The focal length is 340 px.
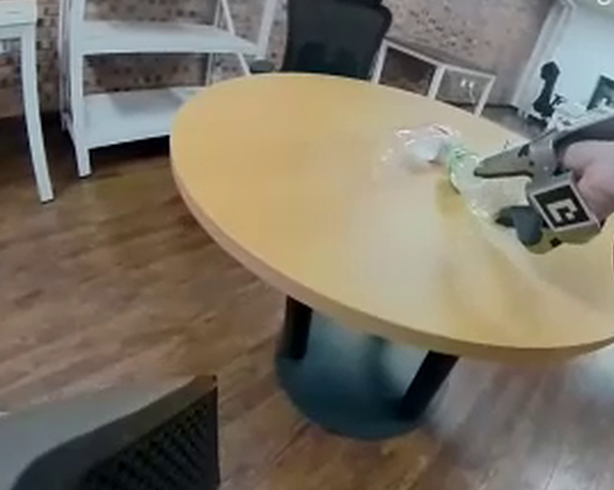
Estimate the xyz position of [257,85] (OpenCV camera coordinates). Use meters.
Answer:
(-0.131, -0.361, 0.794)

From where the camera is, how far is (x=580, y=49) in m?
3.85

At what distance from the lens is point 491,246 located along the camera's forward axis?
408 mm

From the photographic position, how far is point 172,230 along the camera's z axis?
1.50 m

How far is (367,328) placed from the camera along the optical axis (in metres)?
0.32

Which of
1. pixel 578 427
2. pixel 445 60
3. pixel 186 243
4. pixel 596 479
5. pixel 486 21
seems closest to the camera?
pixel 596 479

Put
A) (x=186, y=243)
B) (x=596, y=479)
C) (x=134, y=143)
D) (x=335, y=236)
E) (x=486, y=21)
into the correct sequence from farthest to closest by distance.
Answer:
(x=486, y=21)
(x=134, y=143)
(x=186, y=243)
(x=596, y=479)
(x=335, y=236)

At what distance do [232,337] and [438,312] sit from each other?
0.93 metres

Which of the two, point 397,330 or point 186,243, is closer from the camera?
point 397,330

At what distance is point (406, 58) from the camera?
3.36m

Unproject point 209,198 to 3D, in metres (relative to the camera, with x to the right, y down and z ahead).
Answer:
(-0.111, -0.051, 0.412)

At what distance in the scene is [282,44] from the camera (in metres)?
2.53

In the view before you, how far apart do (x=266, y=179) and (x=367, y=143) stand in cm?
25.0

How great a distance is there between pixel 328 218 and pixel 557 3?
21.927 feet

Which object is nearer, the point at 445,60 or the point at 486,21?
the point at 445,60

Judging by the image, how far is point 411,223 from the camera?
1.410 ft

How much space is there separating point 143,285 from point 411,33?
3.41 meters

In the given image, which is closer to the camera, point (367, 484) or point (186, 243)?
point (367, 484)

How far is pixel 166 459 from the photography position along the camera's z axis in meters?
0.10

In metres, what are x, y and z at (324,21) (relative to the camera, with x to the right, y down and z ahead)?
(0.014, -1.040, 1.484)

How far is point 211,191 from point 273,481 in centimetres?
74.5

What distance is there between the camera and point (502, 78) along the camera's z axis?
473.6 cm

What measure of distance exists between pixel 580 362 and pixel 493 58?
4905mm
